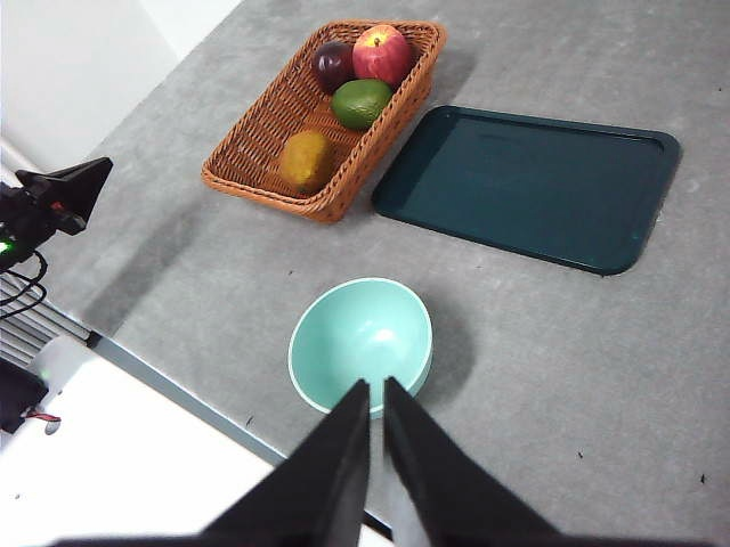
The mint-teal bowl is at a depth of 46 centimetres.
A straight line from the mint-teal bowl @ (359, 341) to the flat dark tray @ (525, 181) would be 22 centimetres long.
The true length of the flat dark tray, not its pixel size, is 27 centimetres.
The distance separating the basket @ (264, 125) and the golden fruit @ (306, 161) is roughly 12 centimetres.
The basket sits 63 centimetres from the camera.
